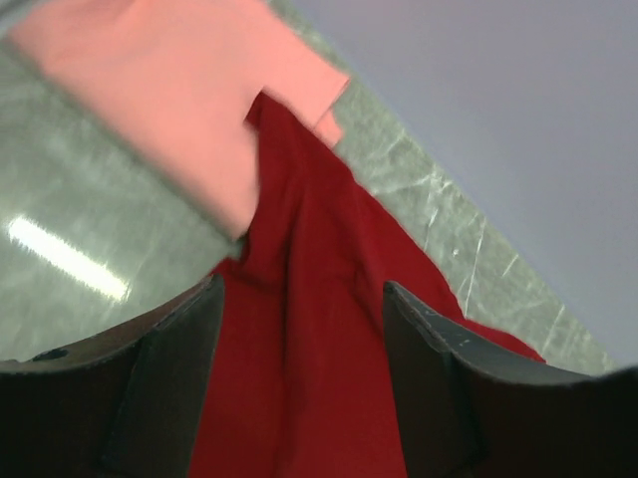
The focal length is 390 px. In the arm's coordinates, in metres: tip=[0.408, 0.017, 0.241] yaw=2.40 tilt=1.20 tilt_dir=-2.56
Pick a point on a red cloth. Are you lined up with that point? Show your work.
Red cloth: at (300, 407)
Where the gripper would land if lowered vertically: (169, 313)
Error right in the image ≈ 0.129 m
Error up in the image ≈ -0.084 m
Image right, in the arm's axes = (cos(yaw), sin(yaw)) = (cos(2.40), sin(2.40)) = (-0.737, 0.675)
Image up, in the arm's axes = (-sin(yaw), cos(yaw)) = (-0.675, -0.737)
Move = error right × image right + error up × image up = 0.129 × (-0.737, 0.675) + (-0.084) × (-0.675, -0.737) = (-0.038, 0.149) m
Goal = tip + move = (0.408, 0.017) + (-0.038, 0.149) = (0.370, 0.166) m
Length of the move = √((-0.038)² + 0.149²) = 0.154 m
Lined up (within 0.02 m)? 0.154 ≥ 0.02, so no
